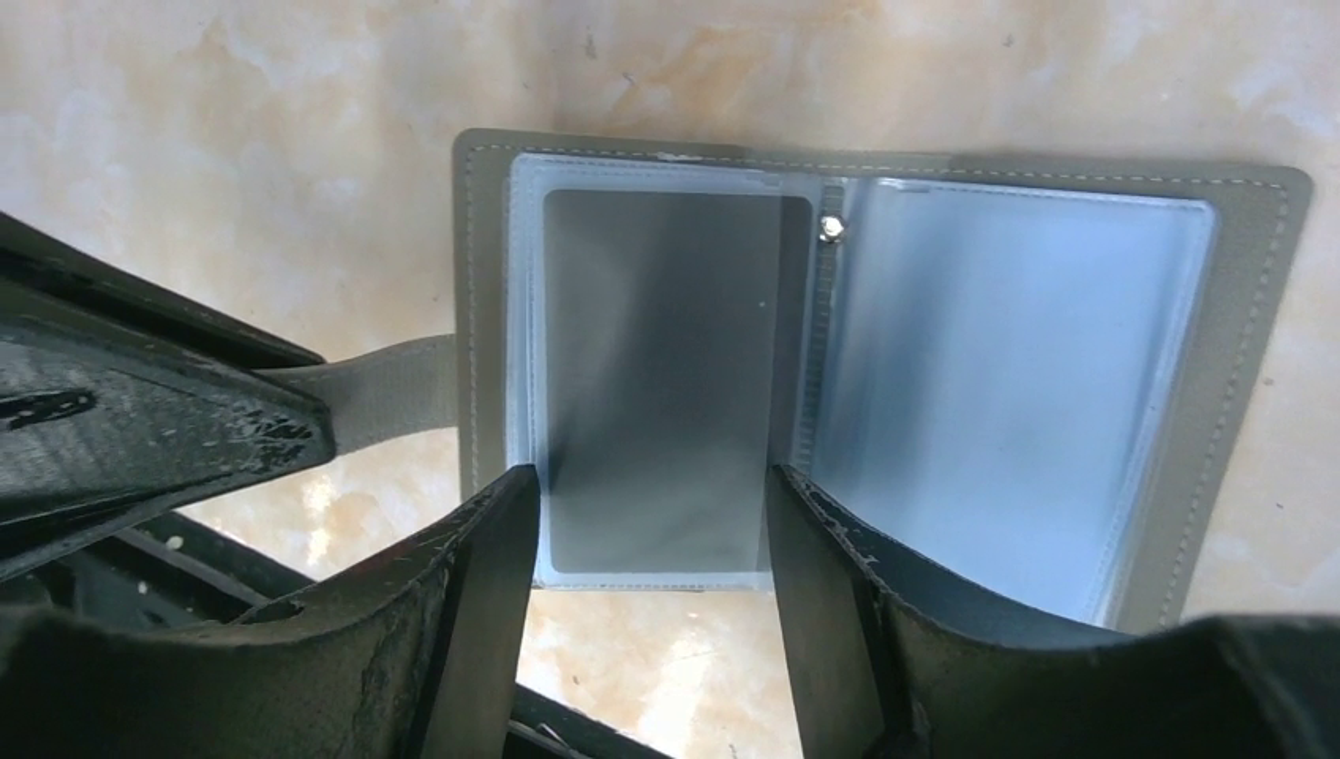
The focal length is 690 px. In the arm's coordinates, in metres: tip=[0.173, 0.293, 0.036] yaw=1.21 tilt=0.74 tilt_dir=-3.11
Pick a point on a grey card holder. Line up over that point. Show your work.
Grey card holder: at (961, 331)
Going straight down, the gripper lands at: (652, 478)
Offset right in the picture ≈ 0.061 m
Offset up in the picture ≈ 0.034 m
Picture right, in the arm's axes = (cos(yaw), sin(yaw)) = (cos(1.21), sin(1.21)) = (0.353, 0.936)
Picture up, in the arm's axes = (-sin(yaw), cos(yaw)) = (-0.936, 0.353)
Move = offset right · picture right + offset up · picture up = 0.061 · (0.353, 0.936) + 0.034 · (-0.936, 0.353) = (-0.010, 0.069) m
New position = tip + move = (0.173, 0.293) + (-0.010, 0.069) = (0.163, 0.362) m
Distance to move = √((-0.010)² + 0.069²) = 0.070 m
Lined up already (within 0.02 m)? 0.070 ≥ 0.02, so no
